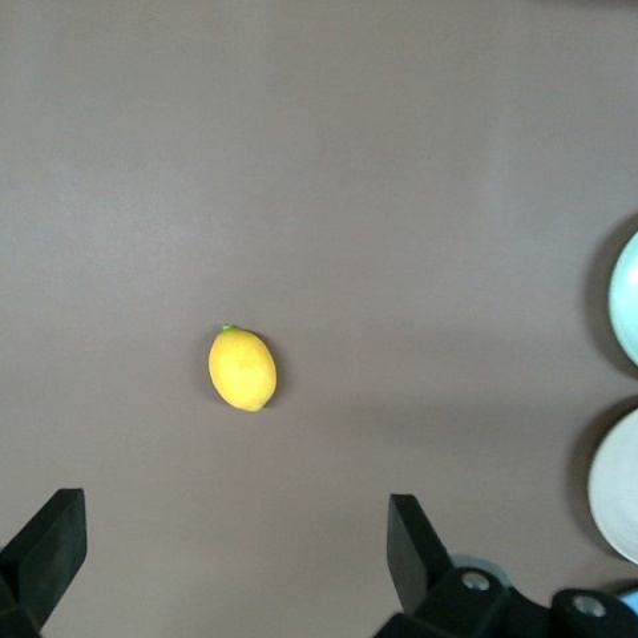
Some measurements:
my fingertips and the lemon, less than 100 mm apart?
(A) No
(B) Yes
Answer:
A
